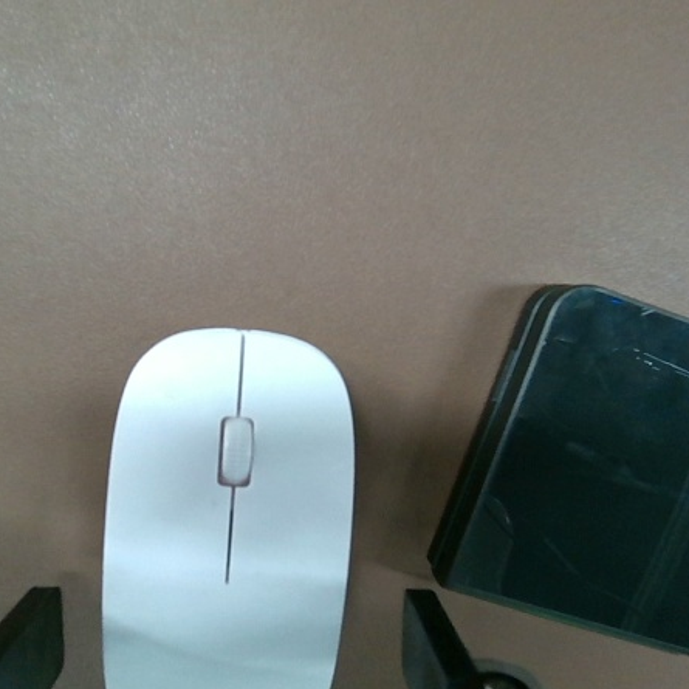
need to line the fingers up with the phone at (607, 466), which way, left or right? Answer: Right, I think.
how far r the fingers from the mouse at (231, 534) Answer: About 2.9 cm.
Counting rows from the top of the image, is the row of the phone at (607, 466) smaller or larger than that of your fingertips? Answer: The row number is smaller for the phone at (607, 466).
